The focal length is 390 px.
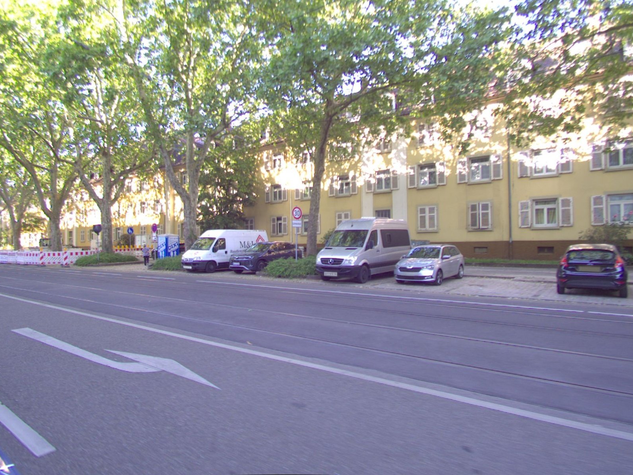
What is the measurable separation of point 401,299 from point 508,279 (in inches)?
310

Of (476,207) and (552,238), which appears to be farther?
(476,207)

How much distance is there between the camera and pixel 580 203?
75.7 feet

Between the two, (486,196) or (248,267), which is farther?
(486,196)

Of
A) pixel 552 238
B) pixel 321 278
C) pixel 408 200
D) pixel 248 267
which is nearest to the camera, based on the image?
pixel 321 278

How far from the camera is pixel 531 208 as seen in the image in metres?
24.3

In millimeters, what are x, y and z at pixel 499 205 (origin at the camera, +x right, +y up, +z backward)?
(11218, 1923, -25354)

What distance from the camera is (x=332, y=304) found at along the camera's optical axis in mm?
10077

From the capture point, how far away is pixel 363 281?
15554 mm

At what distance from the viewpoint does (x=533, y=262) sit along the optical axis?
72.8 feet

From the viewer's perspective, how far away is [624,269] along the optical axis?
37.7 ft

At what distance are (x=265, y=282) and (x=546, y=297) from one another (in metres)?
10.6

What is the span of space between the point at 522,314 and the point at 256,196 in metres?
28.6

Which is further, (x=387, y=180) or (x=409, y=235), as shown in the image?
(x=387, y=180)

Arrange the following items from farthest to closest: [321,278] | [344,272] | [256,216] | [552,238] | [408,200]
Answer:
[256,216], [408,200], [552,238], [321,278], [344,272]

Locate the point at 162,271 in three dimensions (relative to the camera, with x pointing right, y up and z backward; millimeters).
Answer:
(-9226, -1967, -23044)

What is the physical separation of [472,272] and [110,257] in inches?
1036

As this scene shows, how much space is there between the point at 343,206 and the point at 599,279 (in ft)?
69.6

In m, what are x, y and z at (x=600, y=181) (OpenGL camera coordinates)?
(15.27, 2.93, -22.56)

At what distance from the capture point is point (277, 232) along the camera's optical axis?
117 ft

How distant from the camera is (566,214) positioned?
23346 mm

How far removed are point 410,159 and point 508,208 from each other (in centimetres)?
712

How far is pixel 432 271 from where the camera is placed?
1465 centimetres
